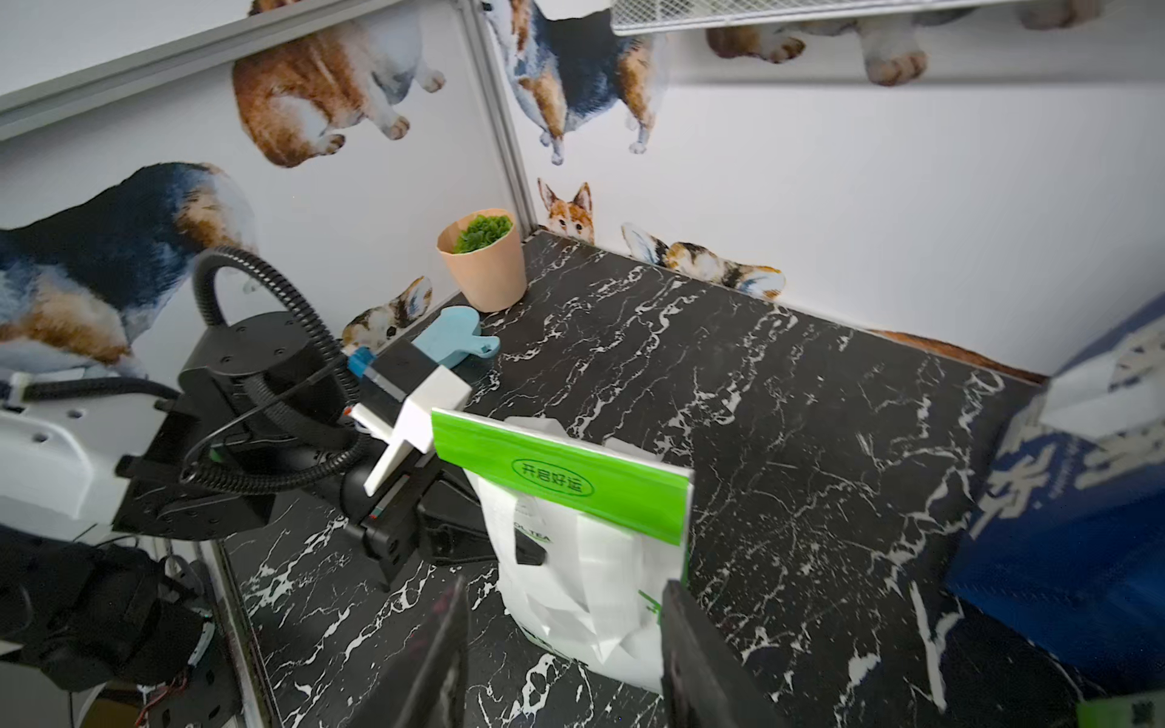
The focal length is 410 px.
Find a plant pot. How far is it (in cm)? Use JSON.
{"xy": [487, 271], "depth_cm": 63.1}
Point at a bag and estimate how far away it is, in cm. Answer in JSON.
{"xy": [601, 504], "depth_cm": 15.5}
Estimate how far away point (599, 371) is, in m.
0.552
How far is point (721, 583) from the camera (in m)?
0.356
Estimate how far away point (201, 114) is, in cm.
51.0
